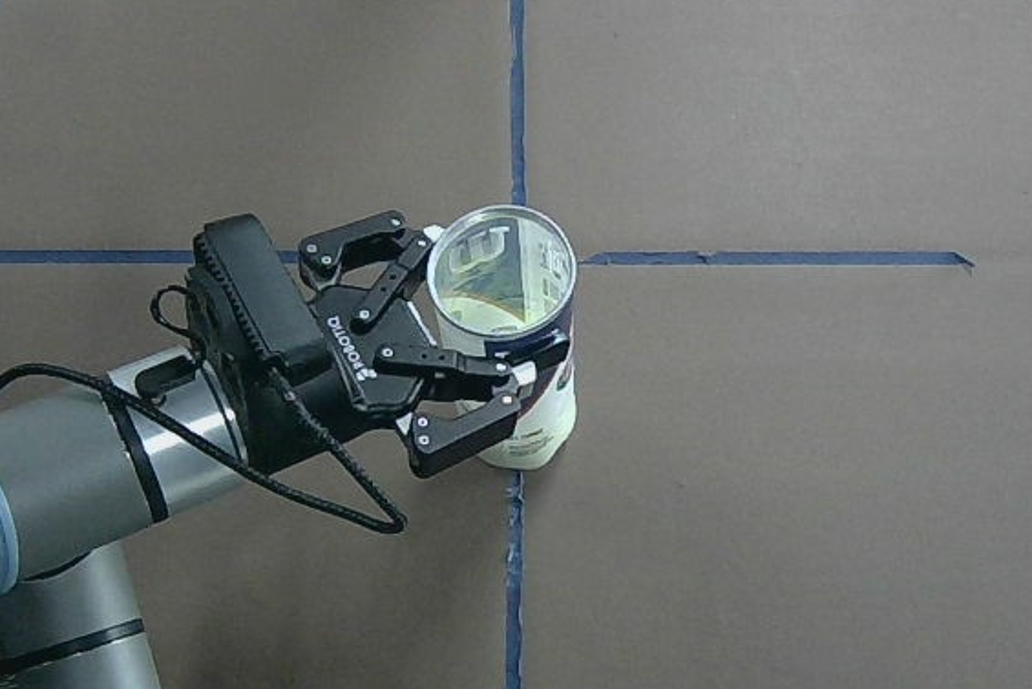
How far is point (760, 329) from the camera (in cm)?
88.3
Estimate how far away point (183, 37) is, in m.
0.965
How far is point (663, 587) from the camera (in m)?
0.817
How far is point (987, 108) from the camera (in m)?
0.942
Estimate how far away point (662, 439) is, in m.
0.854
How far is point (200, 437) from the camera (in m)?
0.585
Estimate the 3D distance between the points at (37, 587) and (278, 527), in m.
0.199
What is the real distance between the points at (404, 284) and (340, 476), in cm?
21.8
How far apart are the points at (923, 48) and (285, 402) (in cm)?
61.0
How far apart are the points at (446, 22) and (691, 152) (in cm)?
21.5
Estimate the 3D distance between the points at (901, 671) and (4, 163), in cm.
71.5
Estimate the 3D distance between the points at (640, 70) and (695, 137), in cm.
6.9
